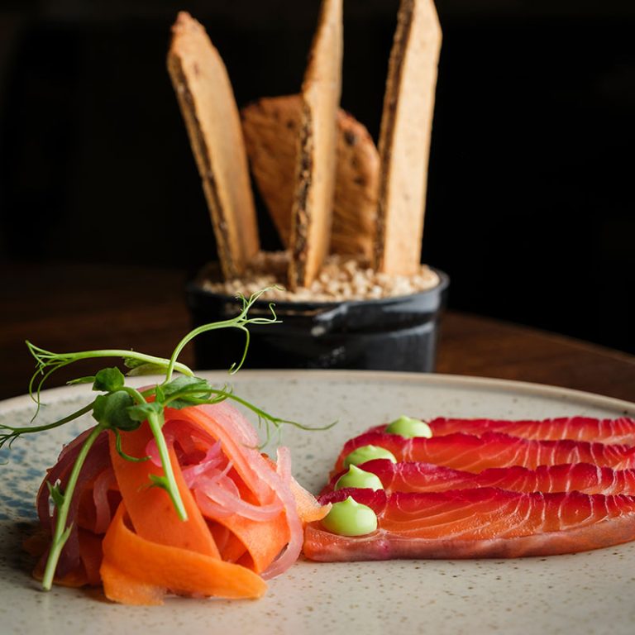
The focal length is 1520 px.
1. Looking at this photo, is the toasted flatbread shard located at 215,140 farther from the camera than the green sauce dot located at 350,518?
yes
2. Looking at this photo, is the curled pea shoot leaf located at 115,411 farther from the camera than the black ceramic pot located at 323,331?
no
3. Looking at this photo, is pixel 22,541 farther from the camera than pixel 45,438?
no
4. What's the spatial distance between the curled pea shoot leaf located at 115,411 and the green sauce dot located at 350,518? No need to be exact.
around 7 cm
